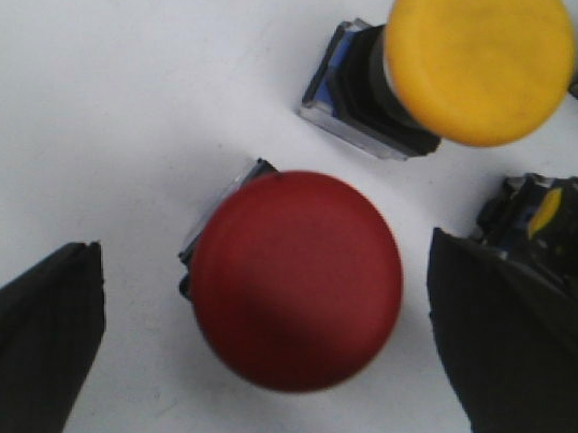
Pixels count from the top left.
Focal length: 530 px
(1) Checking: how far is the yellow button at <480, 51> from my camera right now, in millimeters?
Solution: It's about 101 mm away.
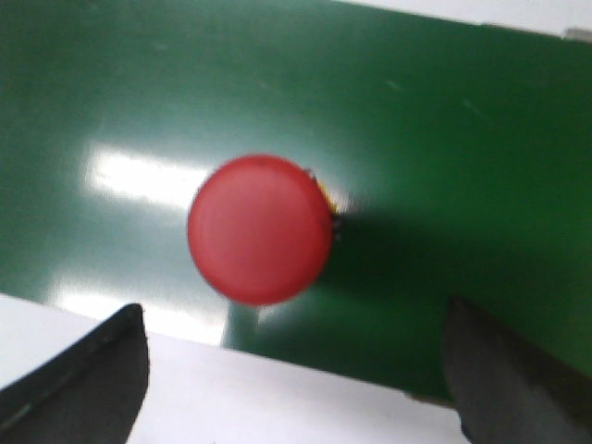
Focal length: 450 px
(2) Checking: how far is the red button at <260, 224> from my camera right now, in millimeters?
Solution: It's about 93 mm away.
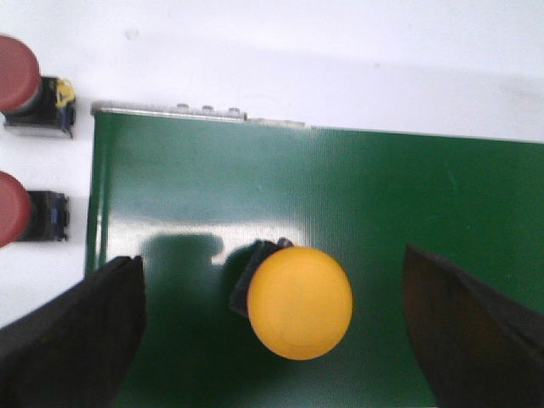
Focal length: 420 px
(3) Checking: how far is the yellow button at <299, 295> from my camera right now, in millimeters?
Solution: It's about 141 mm away.
